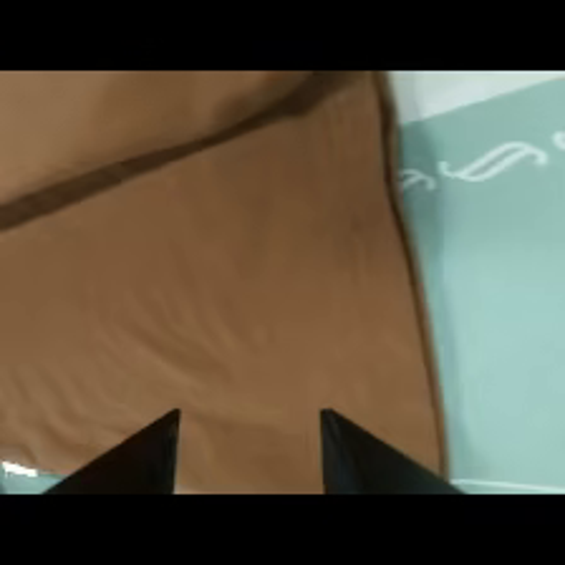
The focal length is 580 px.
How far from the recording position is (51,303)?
1.110 feet

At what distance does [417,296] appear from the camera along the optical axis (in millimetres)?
220

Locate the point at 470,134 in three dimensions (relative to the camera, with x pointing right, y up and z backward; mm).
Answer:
(74, 59, -191)

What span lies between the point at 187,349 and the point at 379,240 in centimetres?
12.4

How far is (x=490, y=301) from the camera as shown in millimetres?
204

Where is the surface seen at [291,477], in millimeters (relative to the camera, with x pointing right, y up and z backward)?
(23, -82, -289)

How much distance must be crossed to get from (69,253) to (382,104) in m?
0.19

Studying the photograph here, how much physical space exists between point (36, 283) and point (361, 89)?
0.723 ft

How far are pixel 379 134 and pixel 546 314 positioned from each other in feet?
0.28

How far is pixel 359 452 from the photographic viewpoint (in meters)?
0.16

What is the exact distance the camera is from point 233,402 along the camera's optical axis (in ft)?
0.98

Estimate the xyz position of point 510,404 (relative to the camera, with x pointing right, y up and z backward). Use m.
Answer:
(0.097, -0.033, -0.212)

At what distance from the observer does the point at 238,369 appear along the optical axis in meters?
0.29

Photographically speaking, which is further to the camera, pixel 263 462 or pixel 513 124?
pixel 263 462

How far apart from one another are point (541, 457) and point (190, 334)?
0.17 m

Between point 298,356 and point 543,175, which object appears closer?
point 543,175

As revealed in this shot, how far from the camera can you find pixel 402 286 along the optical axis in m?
0.22

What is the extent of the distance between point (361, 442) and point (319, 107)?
125mm

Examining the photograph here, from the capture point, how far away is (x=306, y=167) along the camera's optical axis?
227 mm

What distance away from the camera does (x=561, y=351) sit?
7.70 inches
